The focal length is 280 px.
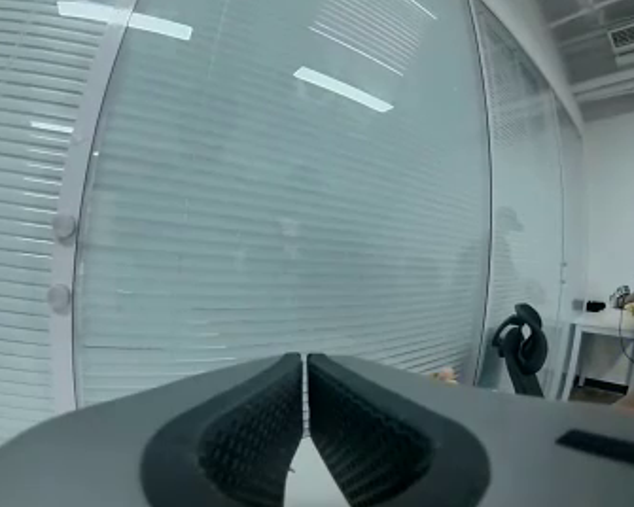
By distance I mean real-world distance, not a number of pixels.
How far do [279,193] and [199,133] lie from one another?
170 millimetres

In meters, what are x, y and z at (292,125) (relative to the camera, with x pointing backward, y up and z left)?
(-0.491, 0.237, 0.044)

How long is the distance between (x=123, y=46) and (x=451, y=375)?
865 millimetres

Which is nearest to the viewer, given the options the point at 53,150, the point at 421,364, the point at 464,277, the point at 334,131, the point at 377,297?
the point at 53,150

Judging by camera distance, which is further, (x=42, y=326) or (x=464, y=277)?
(x=464, y=277)

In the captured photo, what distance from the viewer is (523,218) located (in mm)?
1043

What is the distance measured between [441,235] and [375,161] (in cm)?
29.1

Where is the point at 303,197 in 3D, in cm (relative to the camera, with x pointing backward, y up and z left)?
(-51.5, 10.3, 2.4)

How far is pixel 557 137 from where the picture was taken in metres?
1.43

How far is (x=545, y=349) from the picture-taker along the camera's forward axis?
26.94 inches

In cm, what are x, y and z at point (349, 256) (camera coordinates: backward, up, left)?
(-57.8, -0.6, -6.5)

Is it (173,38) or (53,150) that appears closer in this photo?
(53,150)

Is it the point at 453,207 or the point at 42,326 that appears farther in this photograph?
the point at 453,207

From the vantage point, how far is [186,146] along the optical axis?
1.301 ft

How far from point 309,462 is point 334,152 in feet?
1.94

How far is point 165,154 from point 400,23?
735 millimetres

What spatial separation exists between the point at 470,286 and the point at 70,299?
0.95 meters

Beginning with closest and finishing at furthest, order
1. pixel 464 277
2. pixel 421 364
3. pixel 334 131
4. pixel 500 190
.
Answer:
pixel 334 131
pixel 421 364
pixel 464 277
pixel 500 190

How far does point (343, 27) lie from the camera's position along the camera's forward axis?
0.54 meters

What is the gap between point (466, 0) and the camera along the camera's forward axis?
0.85 meters

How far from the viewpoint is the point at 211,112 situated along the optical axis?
0.41m

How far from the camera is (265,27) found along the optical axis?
1.457ft

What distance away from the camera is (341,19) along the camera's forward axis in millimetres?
536
